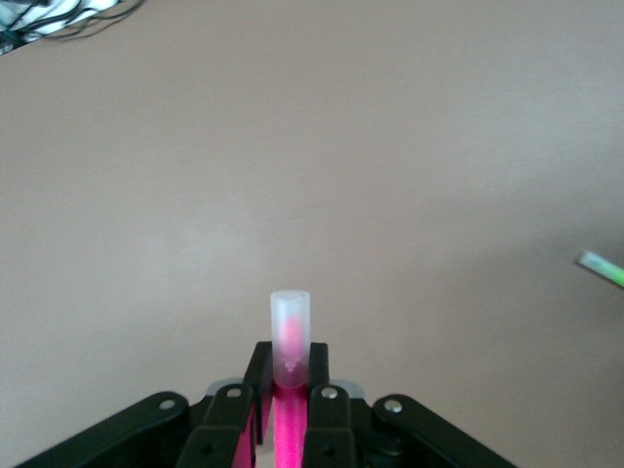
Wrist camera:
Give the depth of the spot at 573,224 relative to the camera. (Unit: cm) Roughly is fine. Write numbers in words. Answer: forty-one centimetres
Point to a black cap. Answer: not in this picture
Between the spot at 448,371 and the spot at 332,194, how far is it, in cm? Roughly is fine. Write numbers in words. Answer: twenty-five centimetres
